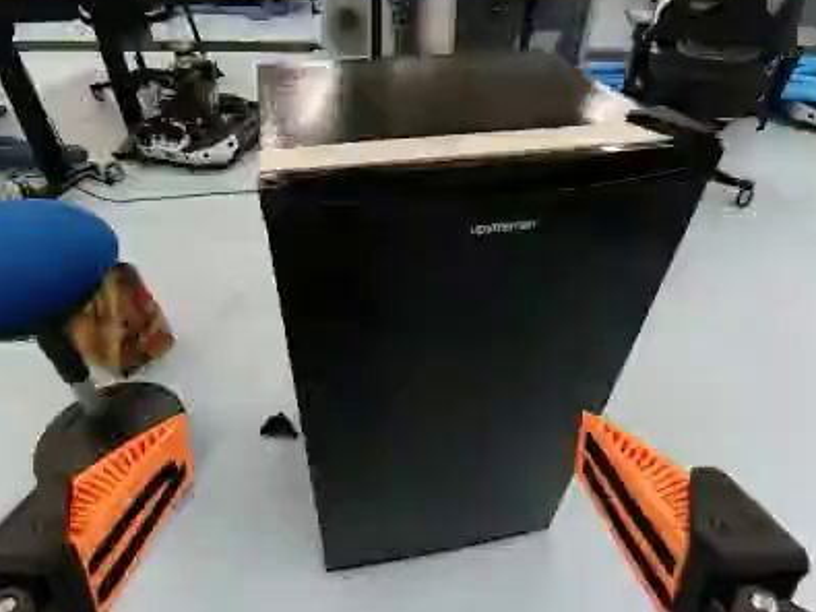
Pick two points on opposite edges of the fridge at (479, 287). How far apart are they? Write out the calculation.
Physical size ≈ 45.1 cm
Opposite edges: (283, 321), (674, 255)
Size in the image = √((674 - 283)² + (321 - 255)²) = 397 px
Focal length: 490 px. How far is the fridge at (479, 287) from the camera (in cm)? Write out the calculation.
Distance = focal length · physical size / size in the image = 490 · 45.1 / 397 = 55.7 cm
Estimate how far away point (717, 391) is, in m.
1.271
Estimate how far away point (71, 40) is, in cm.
413.3
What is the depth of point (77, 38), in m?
4.180
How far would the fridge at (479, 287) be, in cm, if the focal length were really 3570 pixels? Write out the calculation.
Distance = focal length · physical size / size in the image = 3570 · 45.1 / 397 = 405.6 cm
